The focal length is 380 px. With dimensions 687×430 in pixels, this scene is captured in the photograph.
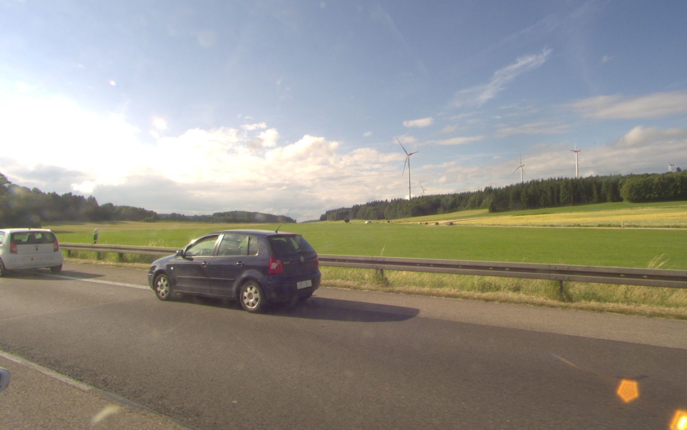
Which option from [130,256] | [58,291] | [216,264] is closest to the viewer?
[216,264]

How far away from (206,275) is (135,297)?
231 cm

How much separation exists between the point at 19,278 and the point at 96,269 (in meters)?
2.35

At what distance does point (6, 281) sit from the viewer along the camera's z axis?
35.7 ft

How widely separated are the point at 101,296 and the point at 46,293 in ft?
5.06

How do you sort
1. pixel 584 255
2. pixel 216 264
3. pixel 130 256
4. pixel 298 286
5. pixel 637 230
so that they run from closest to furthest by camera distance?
pixel 298 286 → pixel 216 264 → pixel 130 256 → pixel 584 255 → pixel 637 230

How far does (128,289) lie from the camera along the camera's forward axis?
9.46m

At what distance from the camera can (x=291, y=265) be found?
6.82 metres

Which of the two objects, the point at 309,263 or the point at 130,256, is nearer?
the point at 309,263

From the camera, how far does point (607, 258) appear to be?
31343 mm

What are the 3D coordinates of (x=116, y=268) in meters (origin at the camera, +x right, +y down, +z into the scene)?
(-8.24, 1.87, 14.00)

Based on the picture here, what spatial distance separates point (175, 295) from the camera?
7866 mm

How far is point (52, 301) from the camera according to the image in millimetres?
7760

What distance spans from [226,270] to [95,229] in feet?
43.5

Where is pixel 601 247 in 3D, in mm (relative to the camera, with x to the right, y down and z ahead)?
(28532, 3483, 41931)

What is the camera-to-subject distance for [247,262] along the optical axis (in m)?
6.83

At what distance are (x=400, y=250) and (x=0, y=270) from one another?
36.6m

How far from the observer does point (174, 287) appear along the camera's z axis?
7.83 m

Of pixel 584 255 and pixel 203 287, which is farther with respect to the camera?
pixel 584 255

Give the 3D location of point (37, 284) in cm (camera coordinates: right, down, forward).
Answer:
(-800, 176, 1010)

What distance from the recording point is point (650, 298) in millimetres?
9432

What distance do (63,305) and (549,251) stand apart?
41591 mm

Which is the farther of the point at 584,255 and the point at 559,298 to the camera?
the point at 584,255
